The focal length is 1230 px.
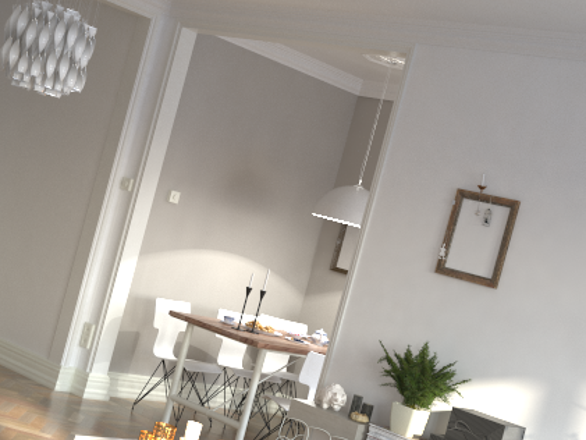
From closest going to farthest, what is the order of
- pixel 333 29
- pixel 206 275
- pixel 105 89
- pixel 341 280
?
pixel 333 29 < pixel 105 89 < pixel 206 275 < pixel 341 280

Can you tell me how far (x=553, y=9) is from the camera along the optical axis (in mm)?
5896

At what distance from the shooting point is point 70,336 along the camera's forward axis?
8387mm

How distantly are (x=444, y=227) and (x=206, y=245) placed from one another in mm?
2877

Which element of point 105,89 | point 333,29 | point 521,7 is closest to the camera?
point 521,7

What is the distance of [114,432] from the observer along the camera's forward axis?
7452 mm

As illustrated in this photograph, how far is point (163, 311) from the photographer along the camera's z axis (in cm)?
855

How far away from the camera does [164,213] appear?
8804 mm

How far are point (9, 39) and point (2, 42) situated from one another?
16.4 feet

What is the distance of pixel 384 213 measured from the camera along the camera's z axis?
6973 millimetres

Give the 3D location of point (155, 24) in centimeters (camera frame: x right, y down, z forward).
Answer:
(-94, -133, 841)

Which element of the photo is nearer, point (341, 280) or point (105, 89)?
point (105, 89)

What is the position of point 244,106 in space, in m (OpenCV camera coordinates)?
(-0.36, -0.84, 9.18)

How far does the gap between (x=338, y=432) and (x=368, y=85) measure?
4096mm

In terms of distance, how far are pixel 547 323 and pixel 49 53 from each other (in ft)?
9.39

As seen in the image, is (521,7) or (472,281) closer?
(521,7)

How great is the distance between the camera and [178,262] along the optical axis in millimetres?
8987

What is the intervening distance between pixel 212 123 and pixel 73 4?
4.41ft

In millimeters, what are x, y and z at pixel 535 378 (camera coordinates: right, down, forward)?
(1205, 788, 6166)

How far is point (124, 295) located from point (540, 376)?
11.0 ft

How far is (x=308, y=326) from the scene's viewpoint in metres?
9.98

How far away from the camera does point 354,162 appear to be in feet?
32.7

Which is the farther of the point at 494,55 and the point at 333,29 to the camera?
the point at 333,29
